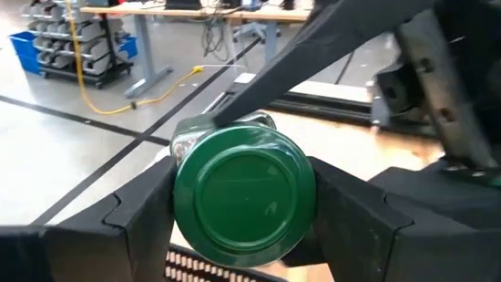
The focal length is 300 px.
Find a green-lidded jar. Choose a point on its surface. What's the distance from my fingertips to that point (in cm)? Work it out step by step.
Where the fingertips would meet: at (242, 172), depth ≈ 11.0 cm
Green-lidded jar: at (244, 193), depth ≈ 8.6 cm
Ahead = object depth − fingertip depth = 8.6 − 11.0 = -2.4 cm
Right of the fingertips ≈ -0.1 cm
Down from the fingertips ≈ 0.2 cm
Total distance = √(ahead² + right² + down²) = √((-2.4)² + (-0.1)² + 0.2²) = 2.4 cm
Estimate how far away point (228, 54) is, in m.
3.54
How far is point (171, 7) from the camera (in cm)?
209.8
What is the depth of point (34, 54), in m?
3.13
